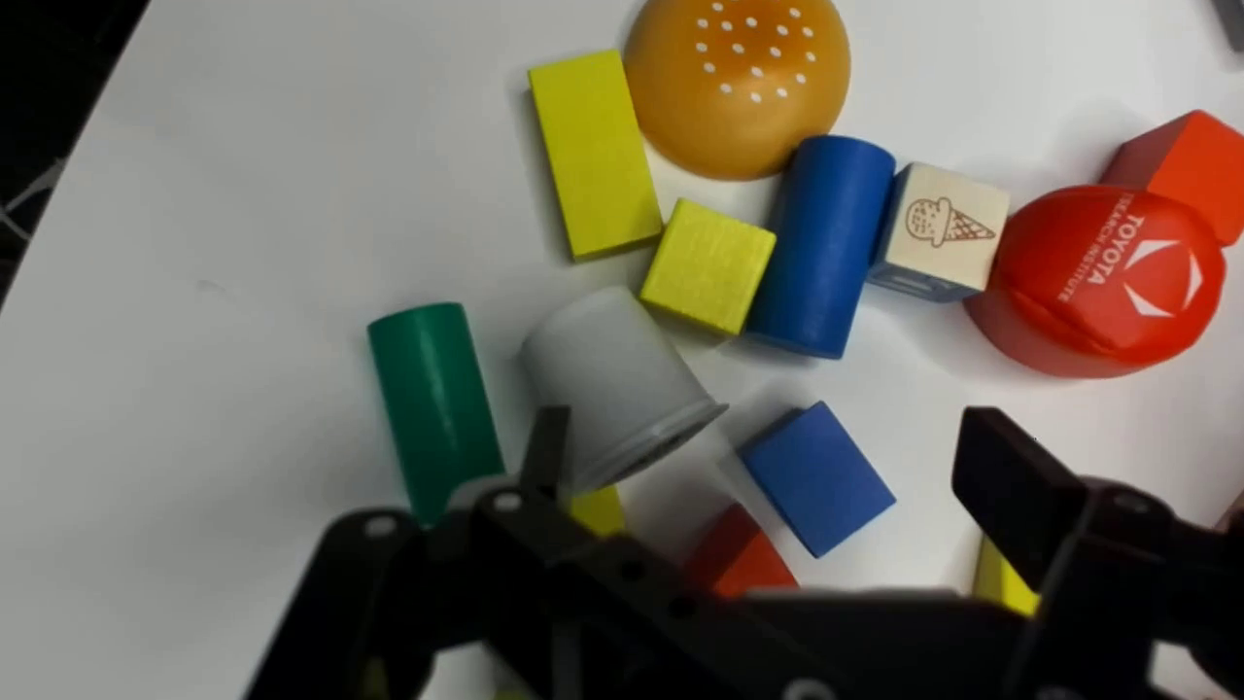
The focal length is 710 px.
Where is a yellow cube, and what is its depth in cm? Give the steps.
Position in the image: (708, 267)
Endpoints: (686, 320), (728, 216)
Size in the image = sqrt((728 - 686)**2 + (320 - 216)**2) = 112 px
Actual size ~ 3.3 cm
Distance from the camera = focal length * actual size / size in the image = 710 * 3.3 / 112 = 20.9 cm
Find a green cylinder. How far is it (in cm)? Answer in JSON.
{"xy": [432, 403], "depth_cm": 19.8}
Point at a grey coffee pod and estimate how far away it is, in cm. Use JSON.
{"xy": [612, 373], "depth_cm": 18.5}
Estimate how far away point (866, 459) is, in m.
0.22
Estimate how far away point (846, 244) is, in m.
0.21
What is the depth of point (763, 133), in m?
0.22
